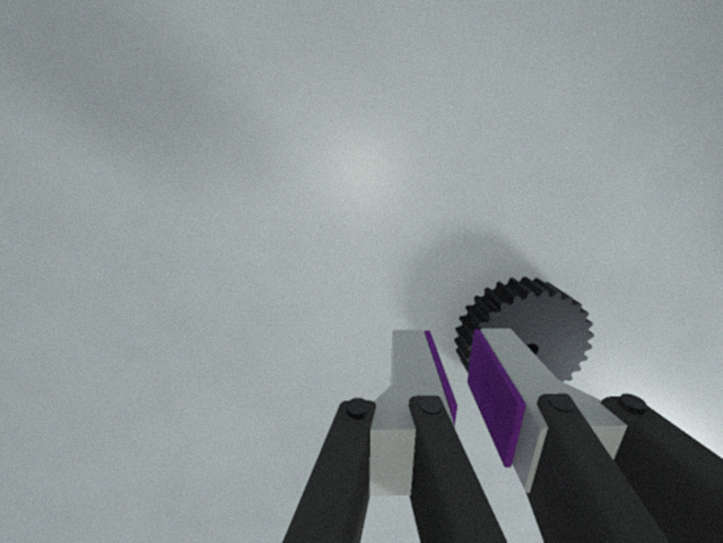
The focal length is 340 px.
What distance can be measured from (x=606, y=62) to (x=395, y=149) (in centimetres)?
7.8

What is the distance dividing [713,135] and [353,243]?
0.144m

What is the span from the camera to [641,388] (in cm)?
17.2

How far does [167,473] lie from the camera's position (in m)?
0.167

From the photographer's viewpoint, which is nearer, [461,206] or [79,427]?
[461,206]

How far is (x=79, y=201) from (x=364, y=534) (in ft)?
0.710

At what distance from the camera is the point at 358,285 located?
0.458ft

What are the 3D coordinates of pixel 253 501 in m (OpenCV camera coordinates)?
(-0.057, 0.121, 0.178)

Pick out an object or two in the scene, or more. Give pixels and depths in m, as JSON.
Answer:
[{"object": "gear", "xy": [532, 322], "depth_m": 0.135}]

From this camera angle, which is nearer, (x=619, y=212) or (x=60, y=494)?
(x=619, y=212)

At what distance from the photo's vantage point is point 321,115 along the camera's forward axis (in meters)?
0.116

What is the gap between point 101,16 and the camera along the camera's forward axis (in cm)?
10.2

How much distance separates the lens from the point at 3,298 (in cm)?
13.0

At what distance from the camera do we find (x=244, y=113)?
11.4 centimetres

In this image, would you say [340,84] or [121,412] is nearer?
[340,84]

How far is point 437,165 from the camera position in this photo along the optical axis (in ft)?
0.411

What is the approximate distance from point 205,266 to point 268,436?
89 mm

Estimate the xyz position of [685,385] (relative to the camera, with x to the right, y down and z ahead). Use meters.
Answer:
(0.167, 0.058, 0.174)
